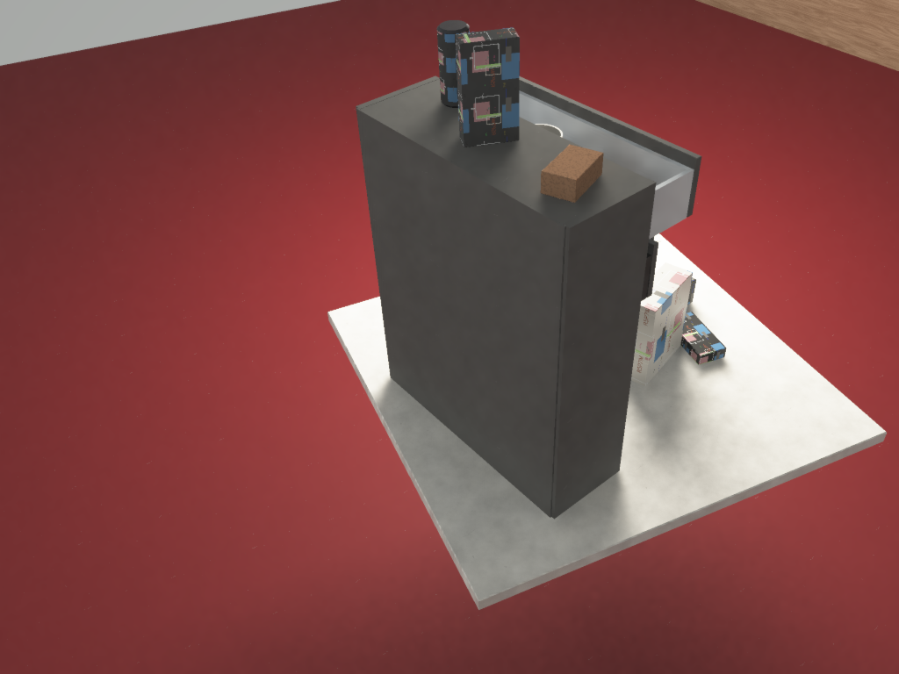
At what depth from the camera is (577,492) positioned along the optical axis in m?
1.585

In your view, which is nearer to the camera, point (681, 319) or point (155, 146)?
point (681, 319)

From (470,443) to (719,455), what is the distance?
0.493m

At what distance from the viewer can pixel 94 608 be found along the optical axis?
230.8cm

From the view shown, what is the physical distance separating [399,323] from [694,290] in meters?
0.747

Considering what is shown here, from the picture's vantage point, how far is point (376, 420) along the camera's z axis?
2.794 metres

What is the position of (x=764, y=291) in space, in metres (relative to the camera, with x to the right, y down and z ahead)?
(1.190, -0.171, 3.210)

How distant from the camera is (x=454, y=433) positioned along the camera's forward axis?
1752mm

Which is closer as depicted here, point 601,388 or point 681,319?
point 601,388

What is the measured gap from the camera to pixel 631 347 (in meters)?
1.442

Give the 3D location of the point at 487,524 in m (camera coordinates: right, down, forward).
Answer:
(0.071, 0.348, 1.576)

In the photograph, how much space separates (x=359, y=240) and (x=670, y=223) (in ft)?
7.748

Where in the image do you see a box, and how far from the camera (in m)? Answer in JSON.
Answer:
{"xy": [701, 340], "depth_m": 1.890}

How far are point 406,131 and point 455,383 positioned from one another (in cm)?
50.3

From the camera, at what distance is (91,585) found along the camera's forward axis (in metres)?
2.363

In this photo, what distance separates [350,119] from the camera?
14.647ft

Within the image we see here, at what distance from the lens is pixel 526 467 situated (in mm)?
1566

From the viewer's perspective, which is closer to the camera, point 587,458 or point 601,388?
point 601,388
